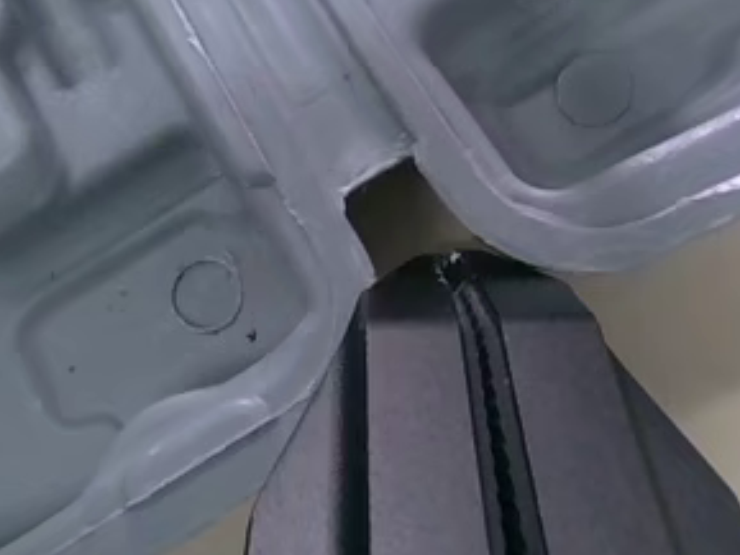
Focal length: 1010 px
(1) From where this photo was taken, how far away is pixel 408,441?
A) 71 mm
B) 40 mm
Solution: A)
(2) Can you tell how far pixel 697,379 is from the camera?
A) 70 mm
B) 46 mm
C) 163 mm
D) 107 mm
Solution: D)
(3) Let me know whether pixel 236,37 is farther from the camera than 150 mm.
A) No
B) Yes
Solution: A)
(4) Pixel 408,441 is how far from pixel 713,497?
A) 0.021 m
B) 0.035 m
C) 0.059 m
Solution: A)
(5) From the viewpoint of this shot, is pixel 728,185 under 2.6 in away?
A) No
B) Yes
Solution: A)
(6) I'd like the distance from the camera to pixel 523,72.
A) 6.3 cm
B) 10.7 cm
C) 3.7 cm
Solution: B)
